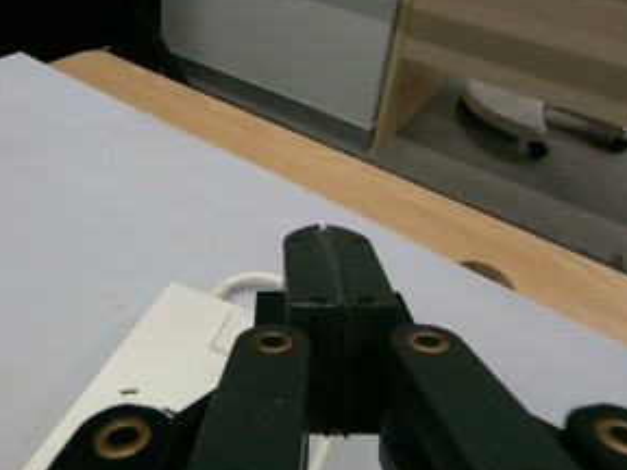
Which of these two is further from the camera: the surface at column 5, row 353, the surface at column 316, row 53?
Of the pair the surface at column 5, row 353 and the surface at column 316, row 53, the one farther out is the surface at column 316, row 53.

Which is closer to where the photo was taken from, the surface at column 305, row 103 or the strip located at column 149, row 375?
When the surface at column 305, row 103 and the strip located at column 149, row 375 are compared by distance to the camera, the closer is the strip located at column 149, row 375.

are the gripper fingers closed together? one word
Yes

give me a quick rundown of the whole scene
A black gripper with its fingers closed is over a table with a pale covering and a light wood edge. A flat white object with a white cable lies on the table, partly behind the gripper. Beyond the table there's a grey floor, a wooden desk or panel and part of a wheeled base.

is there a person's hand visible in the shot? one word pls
No

